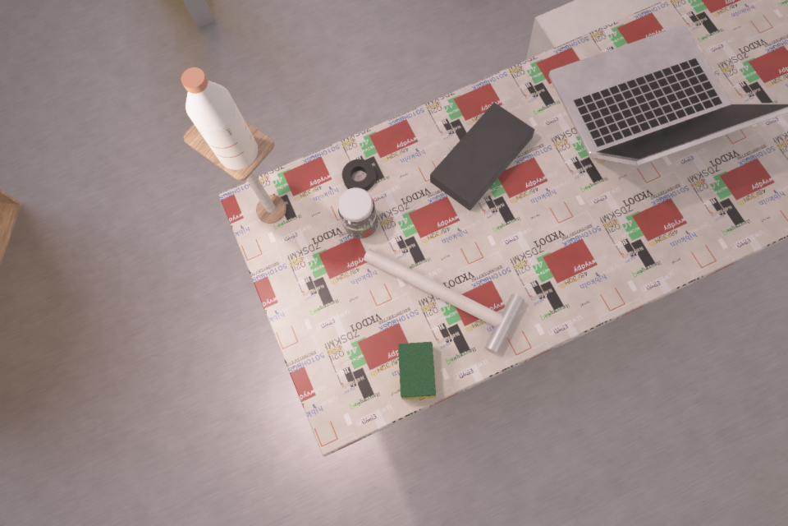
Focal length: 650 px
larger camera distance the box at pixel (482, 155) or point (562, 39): point (562, 39)
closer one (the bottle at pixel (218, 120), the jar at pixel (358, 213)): bottle
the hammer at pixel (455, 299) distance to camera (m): 1.17
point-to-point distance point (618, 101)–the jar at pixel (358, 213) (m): 0.57
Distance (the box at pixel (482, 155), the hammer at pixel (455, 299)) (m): 0.29
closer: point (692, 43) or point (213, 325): point (692, 43)
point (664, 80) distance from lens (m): 1.30
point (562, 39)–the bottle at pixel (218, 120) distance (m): 1.39
